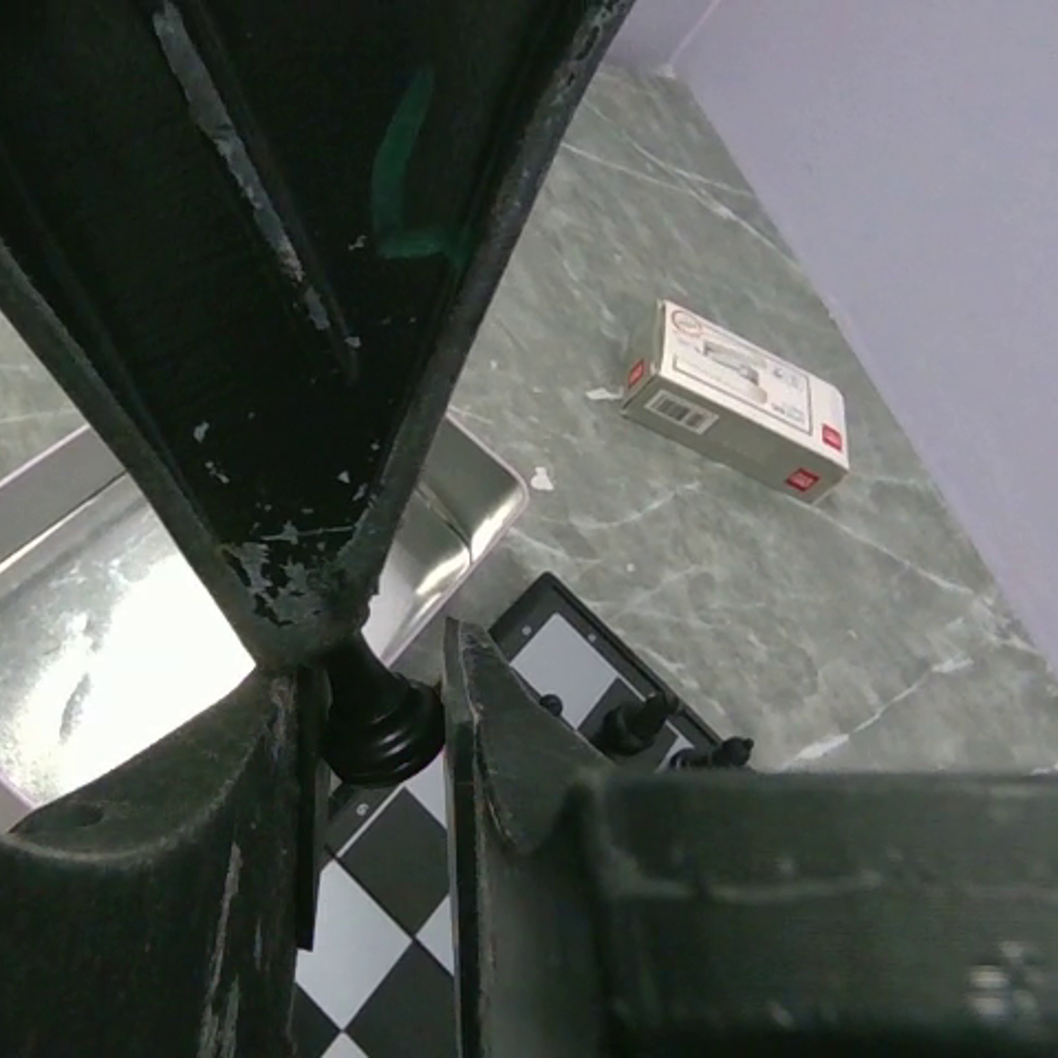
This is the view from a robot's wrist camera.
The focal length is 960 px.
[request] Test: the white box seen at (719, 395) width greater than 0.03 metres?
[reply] Yes.
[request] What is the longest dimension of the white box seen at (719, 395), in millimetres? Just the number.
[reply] 114
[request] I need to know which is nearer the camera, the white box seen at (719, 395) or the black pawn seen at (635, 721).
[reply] black pawn
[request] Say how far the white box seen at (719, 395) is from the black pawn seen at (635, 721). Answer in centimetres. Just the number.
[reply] 18.1
